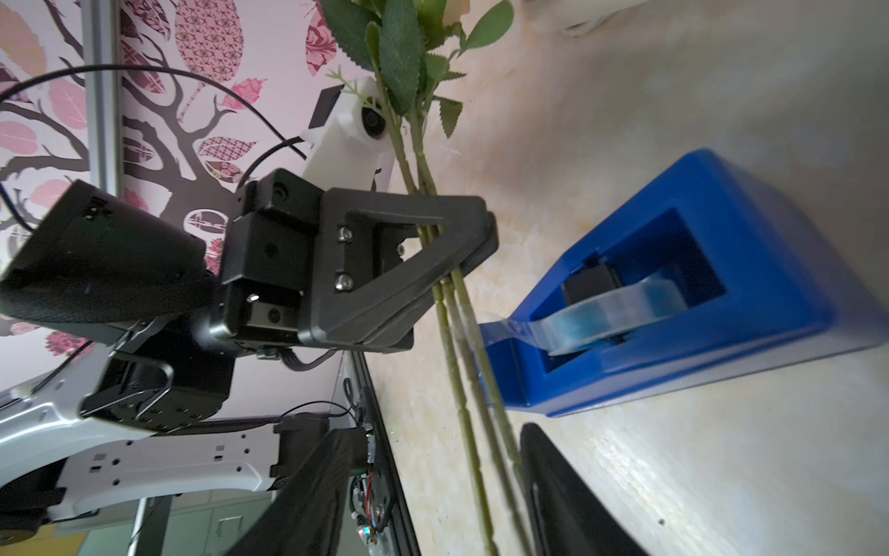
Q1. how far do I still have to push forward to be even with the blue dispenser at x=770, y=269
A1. The blue dispenser at x=770, y=269 is 0.012m ahead.

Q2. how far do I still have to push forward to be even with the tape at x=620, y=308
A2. The tape at x=620, y=308 is 0.030m ahead.

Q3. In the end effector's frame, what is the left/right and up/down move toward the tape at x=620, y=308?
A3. To center the tape at x=620, y=308 on the tool axis, the gripper moves 0.065m to the right and 0.027m up.

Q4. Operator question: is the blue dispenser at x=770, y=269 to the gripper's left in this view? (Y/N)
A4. N

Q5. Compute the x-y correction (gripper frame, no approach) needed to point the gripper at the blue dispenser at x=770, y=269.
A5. The gripper should go 0.089m to the right and 0.050m up.

